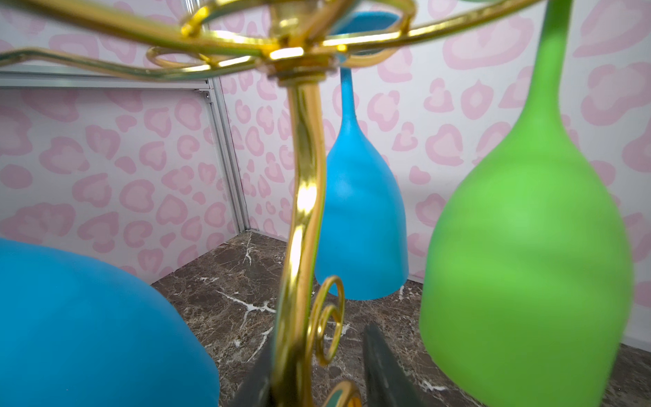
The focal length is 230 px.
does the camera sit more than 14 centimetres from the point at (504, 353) no
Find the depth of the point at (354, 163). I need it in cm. The depth is 16.2 centimetres.
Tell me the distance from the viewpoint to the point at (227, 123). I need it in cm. Close to 65.2 centimetres.
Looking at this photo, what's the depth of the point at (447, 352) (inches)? Close to 4.5 inches.
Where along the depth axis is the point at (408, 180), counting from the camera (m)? Maybe 0.436 metres.
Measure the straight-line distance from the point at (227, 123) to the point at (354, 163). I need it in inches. Close to 23.6 inches.
